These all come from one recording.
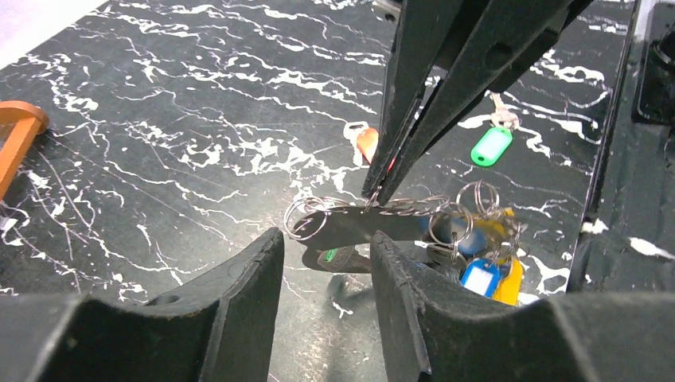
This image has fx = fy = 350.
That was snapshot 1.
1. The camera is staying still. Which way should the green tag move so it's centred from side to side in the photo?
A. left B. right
A
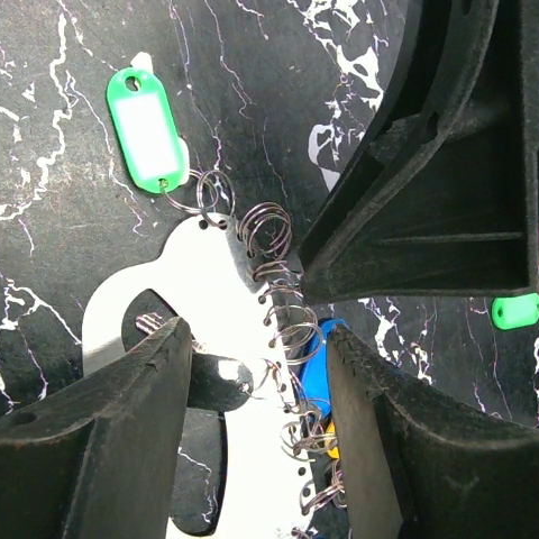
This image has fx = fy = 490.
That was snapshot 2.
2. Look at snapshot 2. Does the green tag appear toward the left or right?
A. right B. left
B
